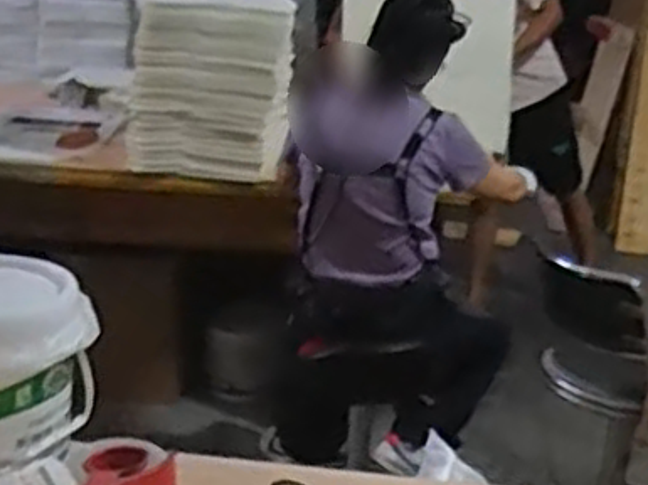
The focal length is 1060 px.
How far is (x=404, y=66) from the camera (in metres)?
2.288

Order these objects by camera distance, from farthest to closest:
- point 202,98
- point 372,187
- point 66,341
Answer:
point 202,98, point 372,187, point 66,341

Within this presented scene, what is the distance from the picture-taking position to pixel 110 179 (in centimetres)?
274.2

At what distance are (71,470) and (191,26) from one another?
160.8 cm

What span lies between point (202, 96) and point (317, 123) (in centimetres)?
50.5

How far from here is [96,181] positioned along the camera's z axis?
2750mm

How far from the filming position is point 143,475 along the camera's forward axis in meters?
1.273

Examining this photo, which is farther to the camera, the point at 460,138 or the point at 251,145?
the point at 251,145

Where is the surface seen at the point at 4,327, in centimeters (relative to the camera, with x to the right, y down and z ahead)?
(-35.7, 9.5, 117.9)

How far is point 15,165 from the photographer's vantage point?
2.678m

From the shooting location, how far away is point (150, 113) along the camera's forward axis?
2.651 m

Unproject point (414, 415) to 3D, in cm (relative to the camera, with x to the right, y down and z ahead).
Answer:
(20.9, 39.7, 241.0)

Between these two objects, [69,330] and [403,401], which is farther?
[403,401]

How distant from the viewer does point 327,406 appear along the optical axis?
2.451m

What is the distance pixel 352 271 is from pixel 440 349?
26.3 cm

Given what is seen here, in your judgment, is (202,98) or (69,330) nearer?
(69,330)

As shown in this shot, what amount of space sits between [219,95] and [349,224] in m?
0.563

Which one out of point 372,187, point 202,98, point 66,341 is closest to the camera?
point 66,341

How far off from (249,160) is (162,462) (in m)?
1.579

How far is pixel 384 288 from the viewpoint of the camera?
2352mm

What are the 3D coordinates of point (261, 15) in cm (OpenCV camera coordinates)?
(-14.9, -54.3, 257.6)

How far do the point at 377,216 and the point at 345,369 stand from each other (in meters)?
0.348

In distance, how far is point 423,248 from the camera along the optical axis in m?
2.329
